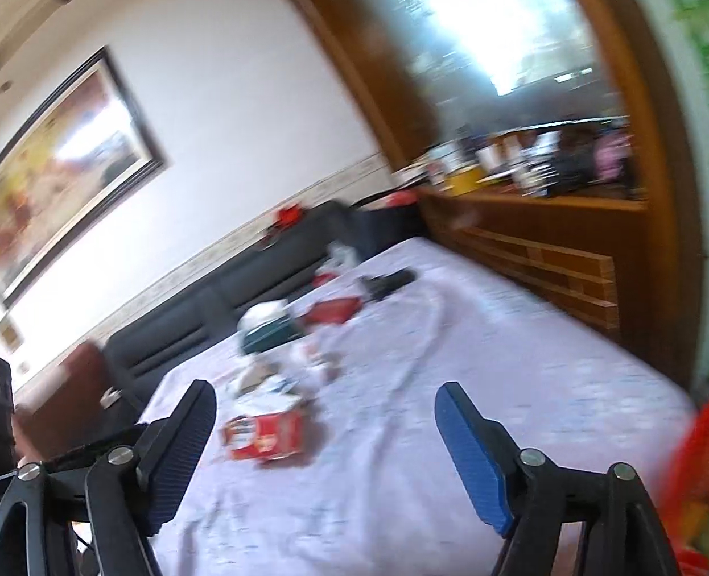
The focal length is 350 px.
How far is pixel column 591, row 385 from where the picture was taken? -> 0.31 meters
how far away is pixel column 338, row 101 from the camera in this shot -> 1.86 meters
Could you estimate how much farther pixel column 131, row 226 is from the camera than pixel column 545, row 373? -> 1.49 meters
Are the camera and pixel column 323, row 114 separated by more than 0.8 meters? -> yes
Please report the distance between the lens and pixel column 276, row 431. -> 0.43 meters
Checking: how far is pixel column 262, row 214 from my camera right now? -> 1.99 meters
